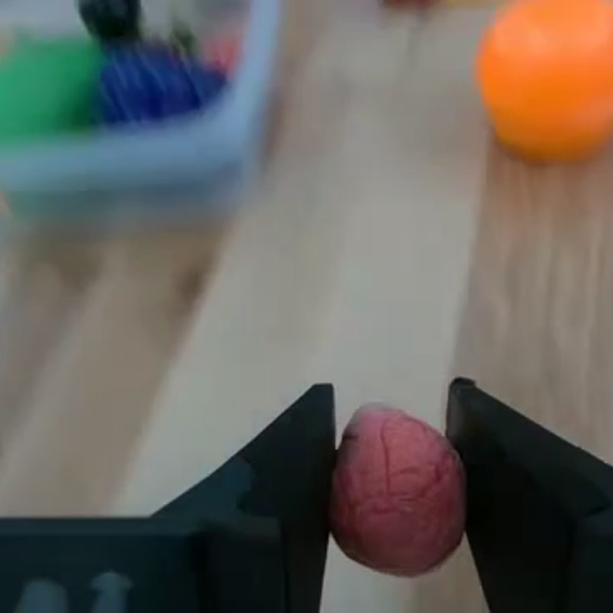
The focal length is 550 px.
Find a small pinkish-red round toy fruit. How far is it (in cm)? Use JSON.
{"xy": [395, 494], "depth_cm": 8.5}
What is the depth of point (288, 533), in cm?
6.1
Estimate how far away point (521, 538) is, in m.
0.071
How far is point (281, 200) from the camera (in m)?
0.212
